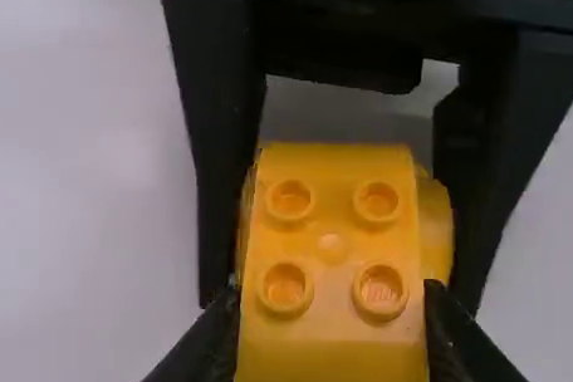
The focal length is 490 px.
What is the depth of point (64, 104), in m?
0.176
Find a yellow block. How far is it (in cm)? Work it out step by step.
Position in the image: (347, 228)
Edges: (243, 285), (423, 290)
Span in the image = sqrt((423 - 243)**2 + (290 - 285)**2) = 180 px
Actual span ~ 3.2 cm
Depth = focal length * actual span / span in the image = 490 * 3.2 / 180 = 8.7 cm
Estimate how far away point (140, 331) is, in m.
0.135
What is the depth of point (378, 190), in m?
0.096
